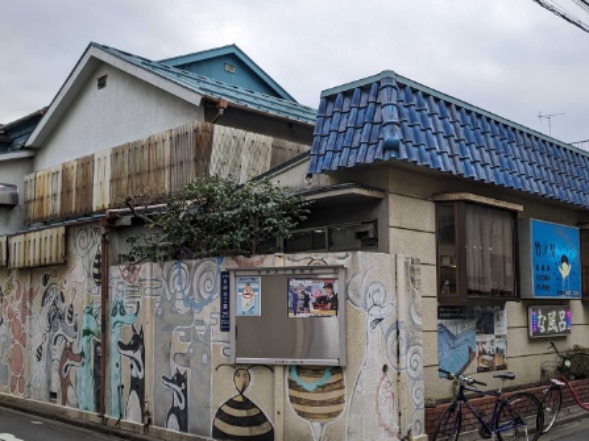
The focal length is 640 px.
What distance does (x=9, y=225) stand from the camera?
685 inches

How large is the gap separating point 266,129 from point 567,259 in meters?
6.75

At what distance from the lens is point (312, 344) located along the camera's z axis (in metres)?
7.95

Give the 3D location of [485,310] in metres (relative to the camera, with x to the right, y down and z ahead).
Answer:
(3.16, 1.48, 10.55)

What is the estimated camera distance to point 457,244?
31.2 ft

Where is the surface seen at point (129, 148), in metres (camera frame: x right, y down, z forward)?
(-3.53, -1.55, 13.92)

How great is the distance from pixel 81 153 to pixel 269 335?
9832 mm

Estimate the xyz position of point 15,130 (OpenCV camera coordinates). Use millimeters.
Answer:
(-8585, -2741, 20013)

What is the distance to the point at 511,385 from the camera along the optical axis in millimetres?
11002

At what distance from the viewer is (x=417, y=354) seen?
838cm

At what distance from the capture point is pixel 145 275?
9.94 m

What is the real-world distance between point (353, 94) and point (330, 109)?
41 centimetres

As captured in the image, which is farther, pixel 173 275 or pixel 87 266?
pixel 87 266

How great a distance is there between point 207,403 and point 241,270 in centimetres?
188

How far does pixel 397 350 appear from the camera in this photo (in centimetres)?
808

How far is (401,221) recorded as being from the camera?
9119 millimetres

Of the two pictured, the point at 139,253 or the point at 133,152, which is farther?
the point at 133,152

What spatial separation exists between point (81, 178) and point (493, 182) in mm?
9651

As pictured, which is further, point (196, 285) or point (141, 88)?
point (141, 88)

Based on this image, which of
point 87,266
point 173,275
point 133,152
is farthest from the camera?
point 133,152

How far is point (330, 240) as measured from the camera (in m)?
9.74

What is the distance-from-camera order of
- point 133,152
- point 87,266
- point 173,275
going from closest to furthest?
point 173,275, point 87,266, point 133,152

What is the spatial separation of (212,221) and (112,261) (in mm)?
3008
